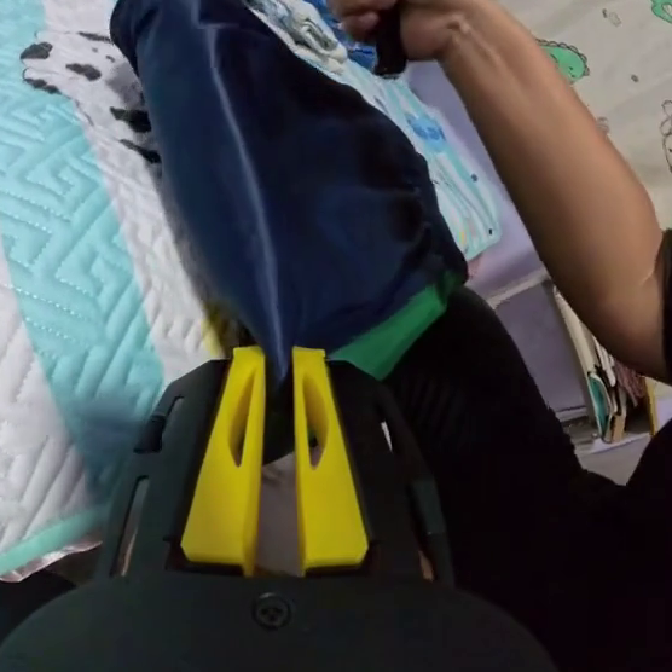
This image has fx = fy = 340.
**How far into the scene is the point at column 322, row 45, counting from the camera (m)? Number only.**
0.691

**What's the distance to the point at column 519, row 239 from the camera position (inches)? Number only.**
55.5

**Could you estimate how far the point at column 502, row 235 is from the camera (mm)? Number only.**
1440

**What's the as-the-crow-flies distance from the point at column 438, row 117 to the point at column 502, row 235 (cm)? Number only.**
61.2

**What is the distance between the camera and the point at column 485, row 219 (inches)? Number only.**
51.0

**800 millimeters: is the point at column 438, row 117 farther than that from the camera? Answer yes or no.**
yes

